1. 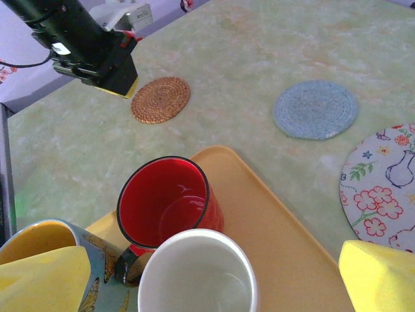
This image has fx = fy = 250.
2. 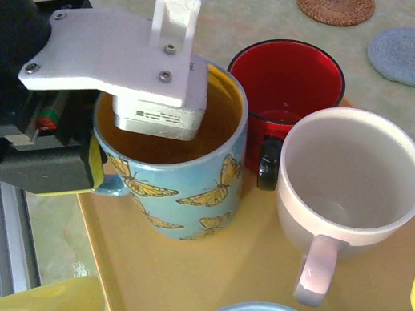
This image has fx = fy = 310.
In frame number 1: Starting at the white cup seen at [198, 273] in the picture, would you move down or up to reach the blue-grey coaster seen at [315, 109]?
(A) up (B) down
A
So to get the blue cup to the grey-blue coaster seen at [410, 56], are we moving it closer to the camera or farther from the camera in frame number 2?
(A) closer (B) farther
B
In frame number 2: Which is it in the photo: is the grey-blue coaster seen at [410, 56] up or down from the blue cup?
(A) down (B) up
B
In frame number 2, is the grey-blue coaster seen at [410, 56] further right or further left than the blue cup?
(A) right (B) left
A
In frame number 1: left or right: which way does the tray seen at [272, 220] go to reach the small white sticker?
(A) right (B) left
B
